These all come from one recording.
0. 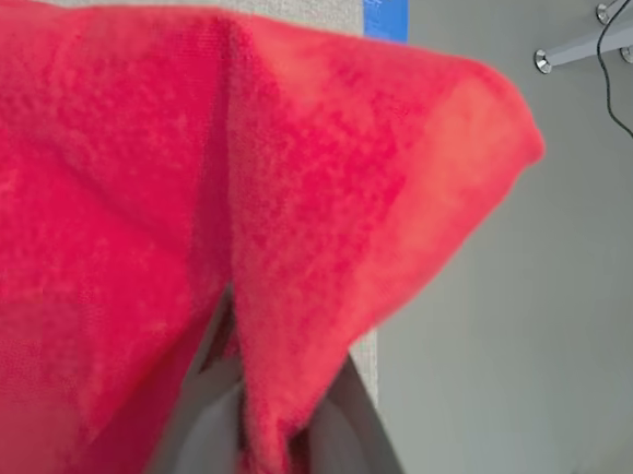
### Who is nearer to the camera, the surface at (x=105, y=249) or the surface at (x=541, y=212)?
the surface at (x=105, y=249)

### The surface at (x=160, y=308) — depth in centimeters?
13.5 centimeters

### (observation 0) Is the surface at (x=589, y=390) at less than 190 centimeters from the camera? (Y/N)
Y

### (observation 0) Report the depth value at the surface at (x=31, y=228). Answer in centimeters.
13.6 centimeters

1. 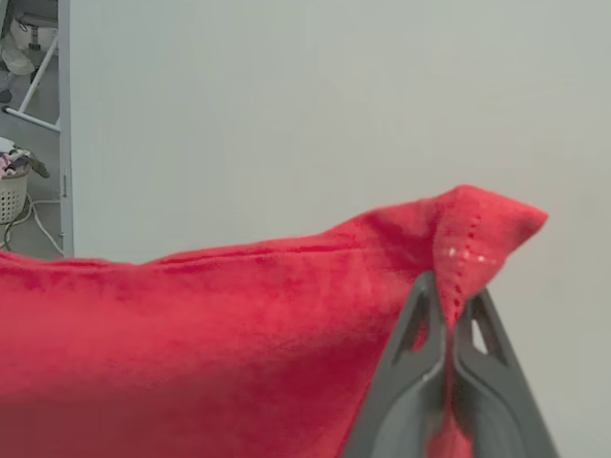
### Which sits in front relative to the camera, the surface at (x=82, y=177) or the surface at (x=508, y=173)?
the surface at (x=508, y=173)

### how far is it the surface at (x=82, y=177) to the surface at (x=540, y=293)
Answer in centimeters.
66.9 centimeters

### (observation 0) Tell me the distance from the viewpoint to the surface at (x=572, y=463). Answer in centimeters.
99.4 centimeters

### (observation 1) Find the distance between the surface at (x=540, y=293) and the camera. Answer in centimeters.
41.9 centimeters

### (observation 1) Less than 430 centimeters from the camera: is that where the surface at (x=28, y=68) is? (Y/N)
Y

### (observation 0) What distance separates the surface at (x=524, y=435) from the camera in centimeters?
94.1 centimeters

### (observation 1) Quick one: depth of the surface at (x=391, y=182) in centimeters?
49.7 centimeters

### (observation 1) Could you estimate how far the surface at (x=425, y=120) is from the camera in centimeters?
46.2 centimeters

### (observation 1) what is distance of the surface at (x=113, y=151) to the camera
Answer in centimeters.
76.0 centimeters

